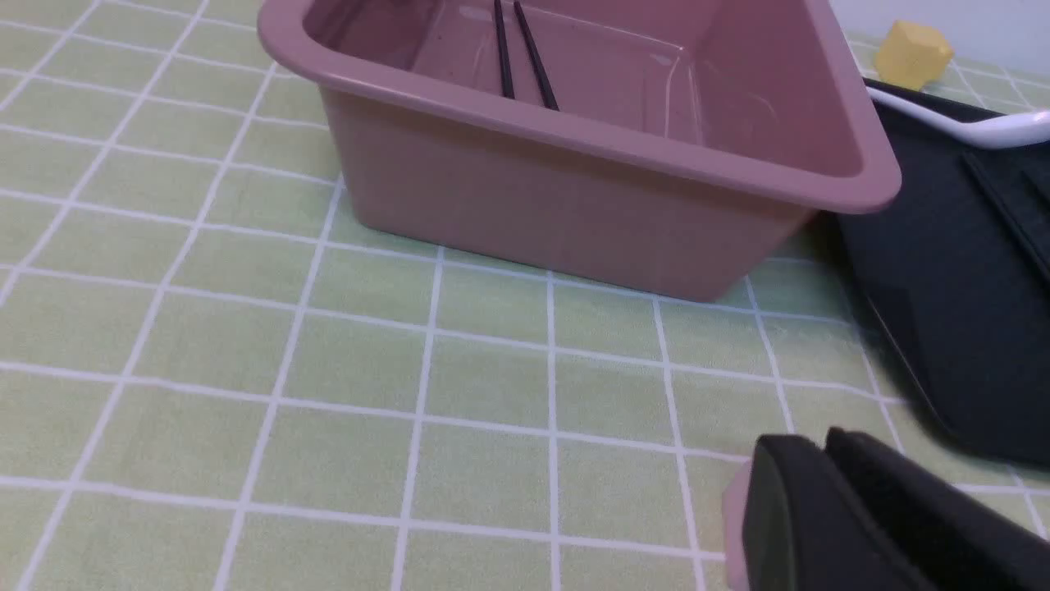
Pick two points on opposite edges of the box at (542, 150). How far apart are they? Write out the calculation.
Actual size ≈ 20.2 cm
Endpoints: (337, 150), (891, 150)
Apparent size = 891 − 337 = 554 px
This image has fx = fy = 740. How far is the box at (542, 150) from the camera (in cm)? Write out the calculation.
Distance = focal length × actual size ÷ apparent size = 740 × 20.2 ÷ 554 = 27.0 cm
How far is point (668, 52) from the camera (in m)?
0.485
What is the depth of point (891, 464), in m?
0.106
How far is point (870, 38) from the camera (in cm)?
59.6
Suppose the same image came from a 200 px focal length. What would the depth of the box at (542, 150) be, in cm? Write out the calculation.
Distance = focal length × actual size ÷ apparent size = 200 × 20.2 ÷ 554 = 7.3 cm
